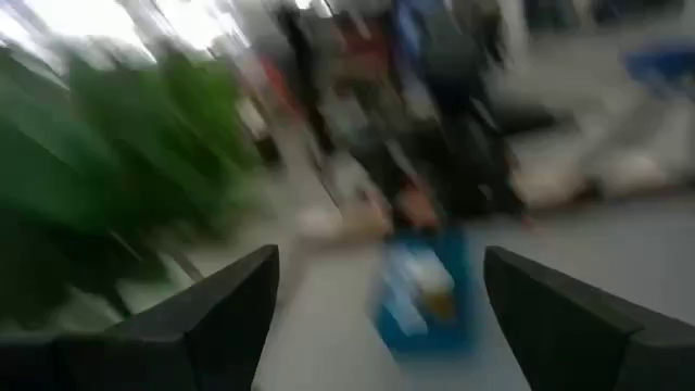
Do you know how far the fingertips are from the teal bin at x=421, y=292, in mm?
around 413 millimeters
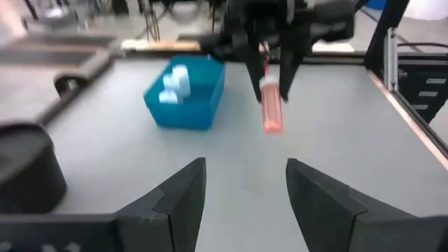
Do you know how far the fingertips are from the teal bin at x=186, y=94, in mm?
around 418 millimeters
